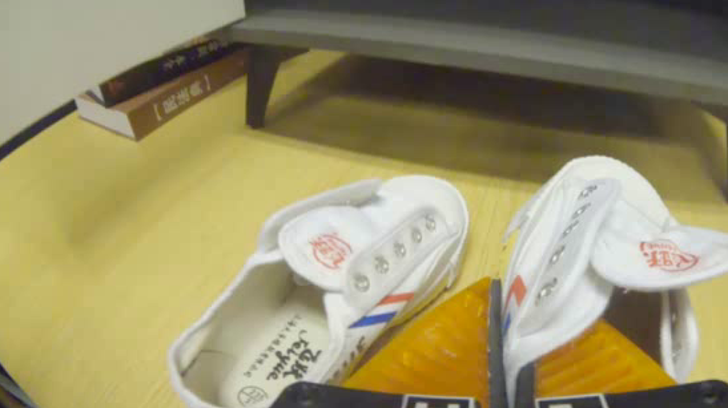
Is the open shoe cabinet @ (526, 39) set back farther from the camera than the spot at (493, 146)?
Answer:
nope
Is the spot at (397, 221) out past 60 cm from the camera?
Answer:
nope
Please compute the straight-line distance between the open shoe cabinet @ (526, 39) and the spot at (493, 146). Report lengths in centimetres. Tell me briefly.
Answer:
It comes to 12.7 cm.
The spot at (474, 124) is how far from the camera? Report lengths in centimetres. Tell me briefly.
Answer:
Approximately 40.5 cm.
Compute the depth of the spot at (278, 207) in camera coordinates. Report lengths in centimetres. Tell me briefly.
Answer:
Depth: 33.4 cm.
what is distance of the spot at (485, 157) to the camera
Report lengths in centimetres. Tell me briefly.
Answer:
Roughly 36.2 cm from the viewpoint.
